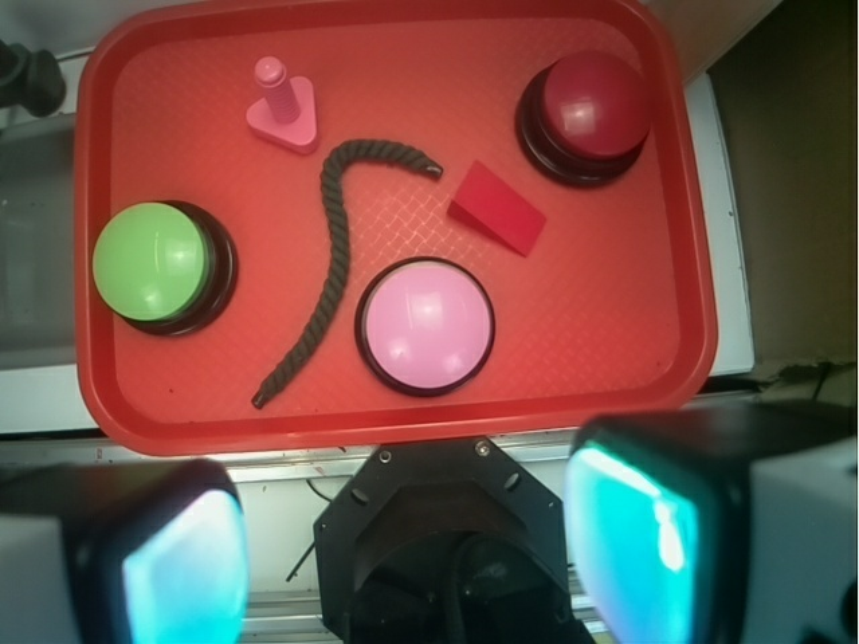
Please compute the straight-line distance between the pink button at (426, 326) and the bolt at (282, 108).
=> ~16.4 cm
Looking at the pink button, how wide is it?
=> ~8.0 cm
